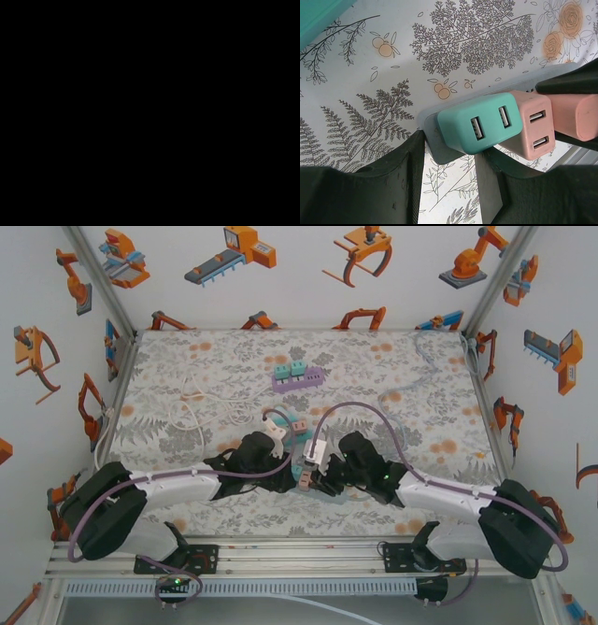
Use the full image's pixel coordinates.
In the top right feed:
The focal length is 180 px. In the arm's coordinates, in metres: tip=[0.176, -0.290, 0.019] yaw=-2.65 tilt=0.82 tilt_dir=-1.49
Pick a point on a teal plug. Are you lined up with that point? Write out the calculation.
Teal plug: pixel (479, 122)
Going straight down, the gripper lands at: (440, 129)
Error right in the image ≈ -0.003 m
Error up in the image ≈ 0.020 m
Image right, in the arm's axes = (cos(yaw), sin(yaw)) = (cos(-2.65), sin(-2.65)) = (-0.882, -0.472)
Image up, in the arm's axes = (-sin(yaw), cos(yaw)) = (0.472, -0.882)
Move = error right * image right + error up * image up = -0.003 * (-0.882, -0.472) + 0.020 * (0.472, -0.882) = (0.012, -0.016) m
Target = tip + move = (0.176, -0.290) + (0.012, -0.016) = (0.188, -0.306) m
Length of the move = sqrt(0.012^2 + (-0.016)^2) = 0.02000 m
Lined up (within 0.02 m)? 0.02000 >= 0.02, so no
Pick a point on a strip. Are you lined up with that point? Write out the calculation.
Strip: pixel (432, 145)
Going straight down, the gripper lands at: (440, 129)
Error right in the image ≈ -0.016 m
Error up in the image ≈ -0.005 m
Image right, in the arm's axes = (cos(yaw), sin(yaw)) = (cos(-2.65), sin(-2.65)) = (-0.882, -0.472)
Image up, in the arm's axes = (-sin(yaw), cos(yaw)) = (0.472, -0.882)
Move = error right * image right + error up * image up = -0.016 * (-0.882, -0.472) + (-0.005) * (0.472, -0.882) = (0.012, 0.012) m
Target = tip + move = (0.176, -0.290) + (0.012, 0.012) = (0.188, -0.278) m
Length of the move = sqrt(0.012^2 + 0.012^2) = 0.017 m
Lined up (within 0.02 m)? 0.017 < 0.02, so yes
